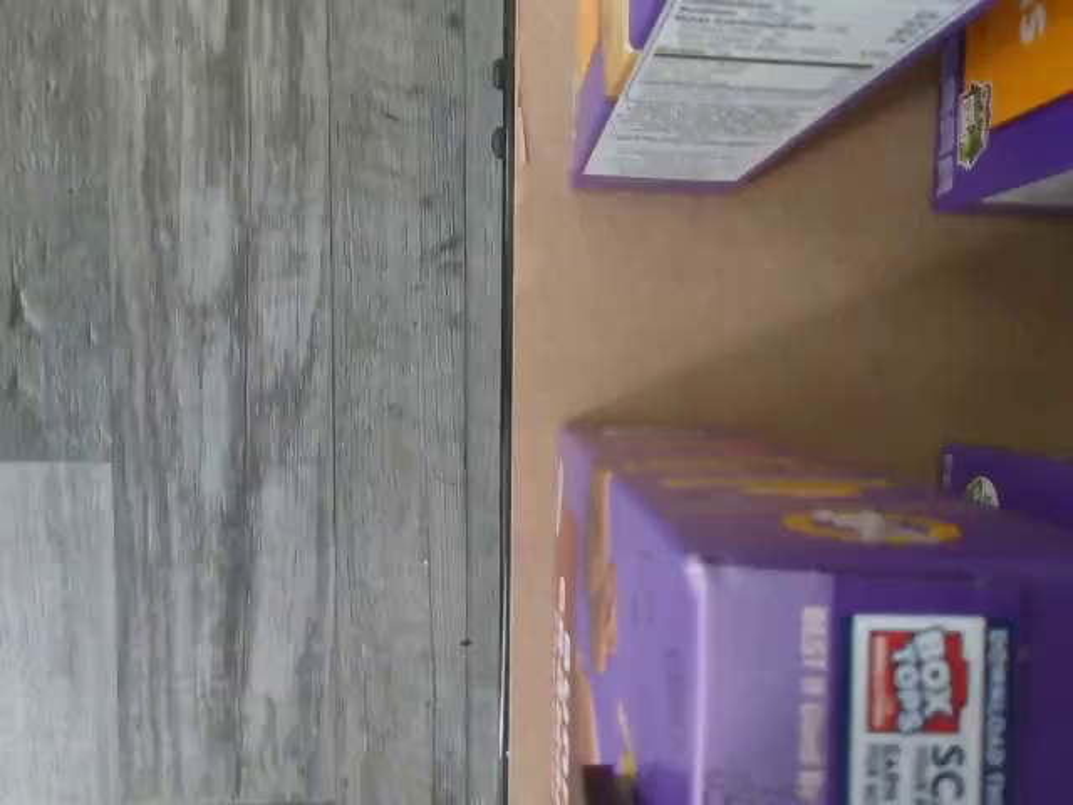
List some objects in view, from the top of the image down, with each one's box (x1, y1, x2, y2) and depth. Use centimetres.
purple cardboard box: [572, 0, 989, 190]; 18.8 cm
purple cardboard box: [934, 0, 1073, 211]; 25.3 cm
purple cardboard box: [942, 444, 1073, 528]; 25.4 cm

